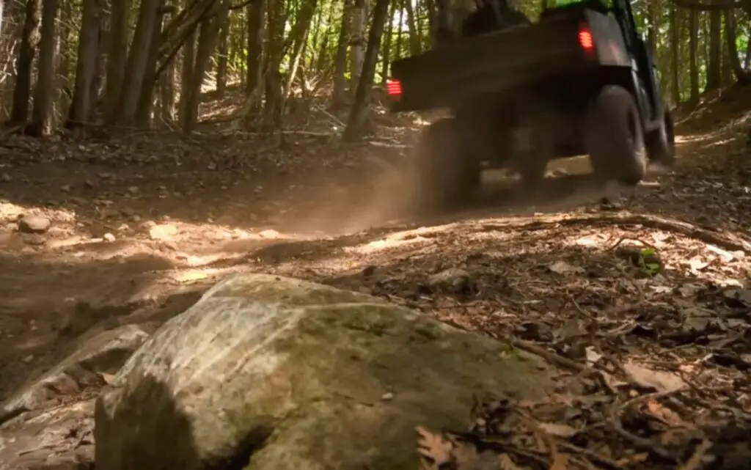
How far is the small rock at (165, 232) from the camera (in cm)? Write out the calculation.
Opposite edges: (148, 233), (178, 231)
Physical size ≈ 29.0 cm
Apparent size = √((178 - 148)² + (233 - 231)²) = 30 px
Focal length ≈ 780 px
Depth = focal length × physical size / apparent size = 780 × 29.0 / 30 = 754.0 cm
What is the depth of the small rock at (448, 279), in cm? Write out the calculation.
Opposite edges: (427, 279), (469, 280)
Physical size ≈ 21.1 cm
Apparent size = √((469 - 427)² + (280 - 279)²) = 42 px
Depth = focal length × physical size / apparent size = 780 × 21.1 / 42 = 391.9 cm
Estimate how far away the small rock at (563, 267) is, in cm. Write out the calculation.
Opposite edges: (550, 264), (580, 272)
Physical size ≈ 16.4 cm
Apparent size = √((580 - 550)² + (272 - 264)²) = 31 px
Depth = focal length × physical size / apparent size = 780 × 16.4 / 31 = 412.6 cm
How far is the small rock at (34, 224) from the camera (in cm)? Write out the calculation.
Opposite edges: (18, 223), (50, 224)
Physical size ≈ 30.0 cm
Apparent size = √((50 - 18)² + (224 - 223)²) = 32 px
Depth = focal length × physical size / apparent size = 780 × 30.0 / 32 = 731.2 cm
